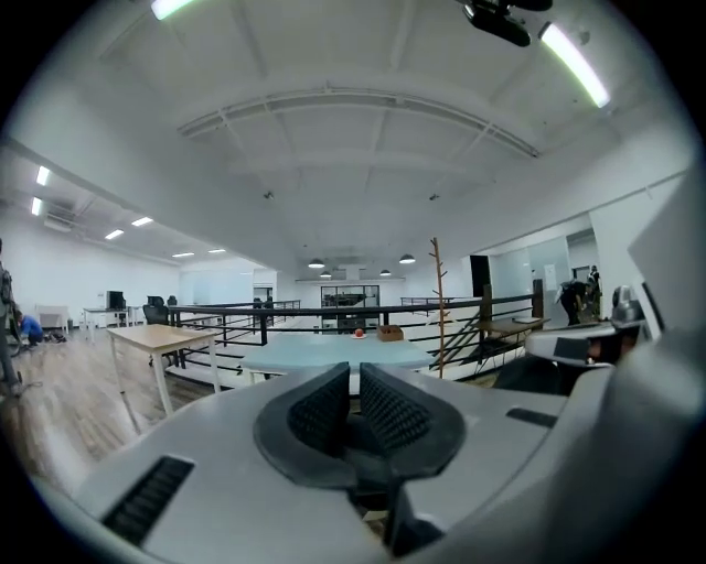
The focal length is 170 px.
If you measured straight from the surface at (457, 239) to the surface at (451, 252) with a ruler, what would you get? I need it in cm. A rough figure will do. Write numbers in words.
fifty-one centimetres
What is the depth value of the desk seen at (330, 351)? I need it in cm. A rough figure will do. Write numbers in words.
one hundred twenty-four centimetres
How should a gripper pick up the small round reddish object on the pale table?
Grip it gently around its sides so it doesn't roll.
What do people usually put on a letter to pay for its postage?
A stamp
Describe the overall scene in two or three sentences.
This is a fisheye view of a bright, white-walled indoor workspace with a high ceiling and several lights. Tables stand near a dark railing, and a tall wooden stand with pegs is to the right of centre. A few people are visible at the far left and right, and the gripper's dark fingers are in the foreground.
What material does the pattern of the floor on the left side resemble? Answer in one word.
Wood
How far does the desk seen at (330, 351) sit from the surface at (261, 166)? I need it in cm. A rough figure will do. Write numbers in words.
three hundred sixty-two centimetres
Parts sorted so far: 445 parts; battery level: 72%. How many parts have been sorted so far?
445 parts
